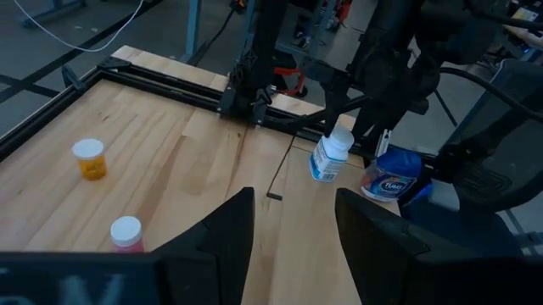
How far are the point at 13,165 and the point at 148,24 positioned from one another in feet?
9.866

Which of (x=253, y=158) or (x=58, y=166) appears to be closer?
(x=58, y=166)

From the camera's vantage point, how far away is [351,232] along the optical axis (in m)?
0.089

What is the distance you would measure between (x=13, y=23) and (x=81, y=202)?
2.902 m

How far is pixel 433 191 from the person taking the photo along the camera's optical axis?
2.635 feet

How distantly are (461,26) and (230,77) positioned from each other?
20.57 inches

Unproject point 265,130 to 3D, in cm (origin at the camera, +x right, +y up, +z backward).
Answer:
(-2.0, 6.5, -74.2)

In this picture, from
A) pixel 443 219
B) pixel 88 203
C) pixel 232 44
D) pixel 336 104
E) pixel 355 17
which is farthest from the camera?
pixel 355 17

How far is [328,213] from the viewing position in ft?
1.356

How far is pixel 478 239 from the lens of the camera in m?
1.109

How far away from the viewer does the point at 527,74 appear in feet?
2.774

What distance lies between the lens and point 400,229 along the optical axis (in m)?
0.071

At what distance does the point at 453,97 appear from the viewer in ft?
11.655

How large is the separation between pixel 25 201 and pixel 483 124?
46.53 inches

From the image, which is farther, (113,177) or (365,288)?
(113,177)

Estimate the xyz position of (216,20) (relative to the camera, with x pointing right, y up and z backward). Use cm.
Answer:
(-71.5, 169.8, -345.2)

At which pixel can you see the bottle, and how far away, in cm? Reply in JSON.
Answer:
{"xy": [329, 158], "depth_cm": 41.2}

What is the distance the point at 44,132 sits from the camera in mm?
544
